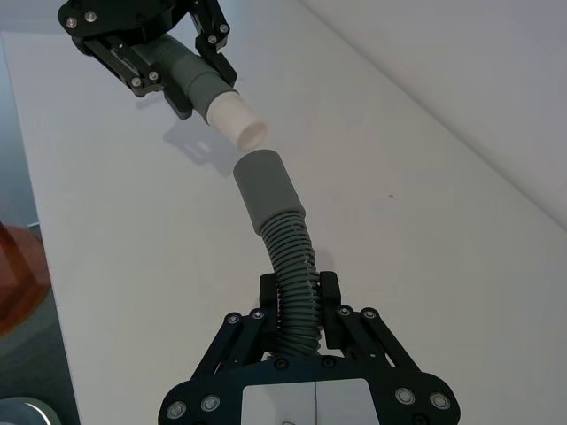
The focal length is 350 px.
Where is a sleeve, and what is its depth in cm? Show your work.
Location: (237, 120)
Edges: (213, 99), (258, 144)
Apparent size = sqrt((258 - 213)^2 + (144 - 99)^2) = 64 px
Real size ≈ 3.5 cm
Depth = focal length * real size / apparent size = 350 * 3.5 / 64 = 19.1 cm
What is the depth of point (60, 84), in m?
0.407
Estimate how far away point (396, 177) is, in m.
0.381
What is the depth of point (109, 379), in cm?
25.1
